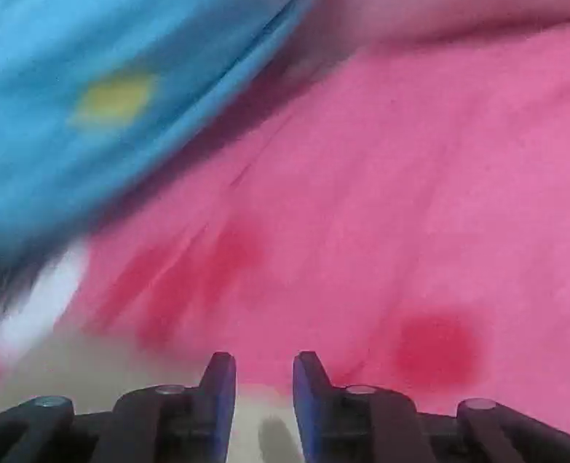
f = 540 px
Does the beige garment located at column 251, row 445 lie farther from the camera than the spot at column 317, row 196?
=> no
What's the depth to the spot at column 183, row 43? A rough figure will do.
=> around 37 cm
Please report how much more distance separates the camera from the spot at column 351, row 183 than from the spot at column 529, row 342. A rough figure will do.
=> around 11 cm
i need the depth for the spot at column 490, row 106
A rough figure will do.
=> around 33 cm
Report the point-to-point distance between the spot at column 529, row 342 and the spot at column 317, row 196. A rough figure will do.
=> around 16 cm
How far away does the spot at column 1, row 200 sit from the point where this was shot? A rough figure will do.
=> around 38 cm
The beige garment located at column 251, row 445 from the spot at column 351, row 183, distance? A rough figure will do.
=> around 17 cm
